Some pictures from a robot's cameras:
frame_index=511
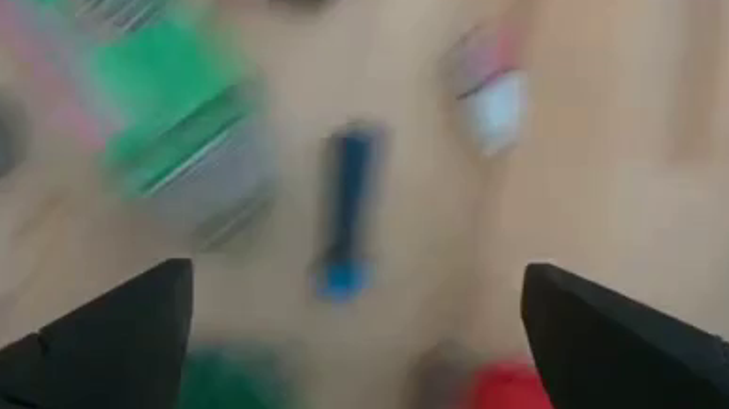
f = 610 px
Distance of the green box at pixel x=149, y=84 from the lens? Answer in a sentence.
Seen from the camera, the green box at pixel x=149, y=84 lies at a depth of 0.130 m.
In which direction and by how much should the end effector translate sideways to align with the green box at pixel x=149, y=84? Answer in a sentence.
The left-right offset of the green box at pixel x=149, y=84 with respect to the end effector is 0.045 m to the left.
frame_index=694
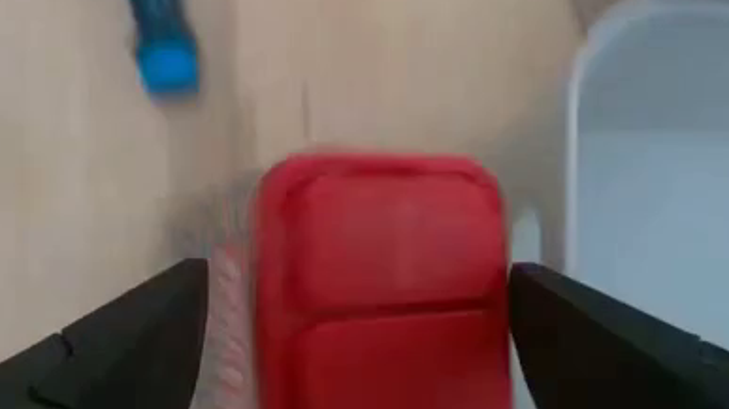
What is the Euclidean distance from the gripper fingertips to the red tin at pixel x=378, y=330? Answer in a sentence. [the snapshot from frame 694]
The gap from the gripper tips to the red tin at pixel x=378, y=330 is around 0.017 m.
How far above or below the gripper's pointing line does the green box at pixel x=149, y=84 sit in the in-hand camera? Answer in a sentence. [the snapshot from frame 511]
The end-effector-frame vertical offset from the gripper line to the green box at pixel x=149, y=84 comes out to 0.029 m up.
